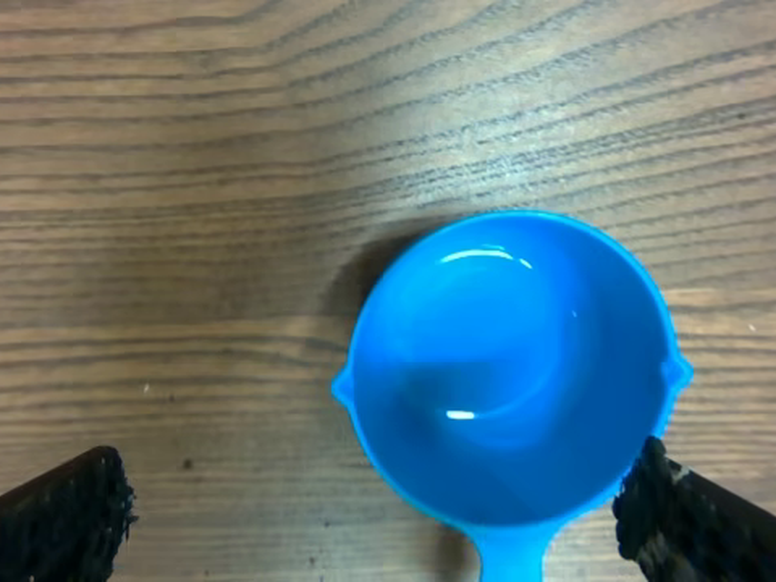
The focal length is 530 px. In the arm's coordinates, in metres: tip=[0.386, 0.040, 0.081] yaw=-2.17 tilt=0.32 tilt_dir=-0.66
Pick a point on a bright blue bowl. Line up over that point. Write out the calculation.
Bright blue bowl: pixel (514, 377)
Going straight down, the gripper lands at: (377, 385)
Offset right in the picture: about 0.048 m
Offset up in the picture: about -0.008 m
Picture right, in the arm's axes = (cos(yaw), sin(yaw)) = (cos(-2.17), sin(-2.17)) = (-0.564, -0.826)
Picture up, in the arm's axes = (-sin(yaw), cos(yaw)) = (0.826, -0.564)
Move = offset right * picture right + offset up * picture up = 0.048 * (-0.564, -0.826) + (-0.008) * (0.826, -0.564) = (-0.034, -0.035) m
Goal = tip + move = (0.386, 0.040) + (-0.034, -0.035) = (0.352, 0.005) m
Length of the move = sqrt((-0.034)^2 + (-0.035)^2) = 0.049 m
Already lined up (within 0.02 m)? 0.049 >= 0.02, so no
